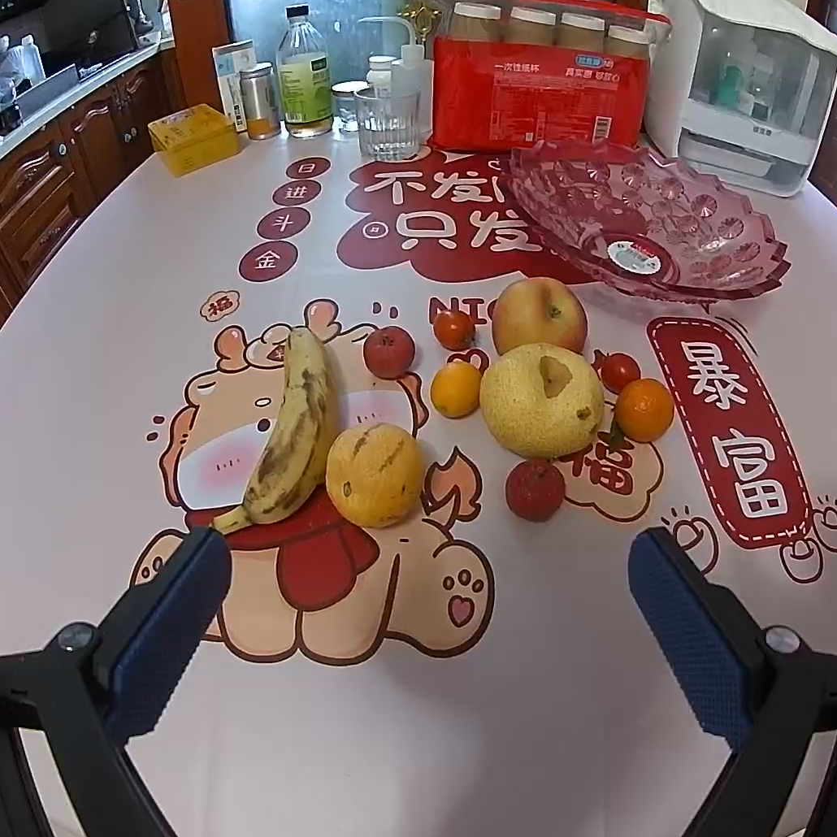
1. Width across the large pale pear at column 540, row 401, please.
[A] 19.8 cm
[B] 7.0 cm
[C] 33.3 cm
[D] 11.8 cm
[B] 7.0 cm
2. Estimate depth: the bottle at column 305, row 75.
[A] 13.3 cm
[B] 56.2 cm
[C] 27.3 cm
[B] 56.2 cm
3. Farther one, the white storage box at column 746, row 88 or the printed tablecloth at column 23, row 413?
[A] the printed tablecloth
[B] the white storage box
[B] the white storage box
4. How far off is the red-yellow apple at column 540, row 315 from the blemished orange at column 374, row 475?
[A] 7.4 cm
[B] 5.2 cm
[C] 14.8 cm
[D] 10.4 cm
[C] 14.8 cm
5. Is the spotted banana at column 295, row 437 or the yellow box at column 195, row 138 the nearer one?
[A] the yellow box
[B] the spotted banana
[B] the spotted banana
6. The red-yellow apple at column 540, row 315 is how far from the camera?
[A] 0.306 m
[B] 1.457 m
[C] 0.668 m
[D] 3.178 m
[A] 0.306 m
